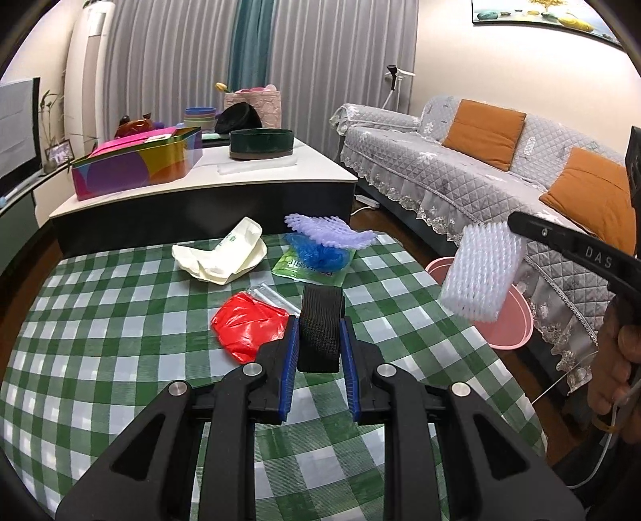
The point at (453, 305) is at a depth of 16.8 cm.
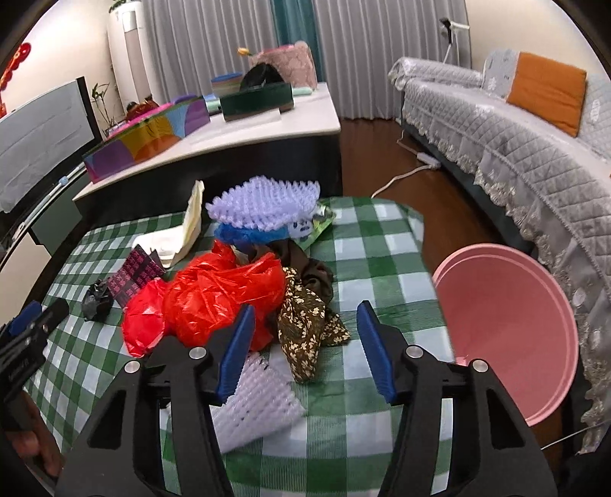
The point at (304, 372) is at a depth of 13.4 cm.
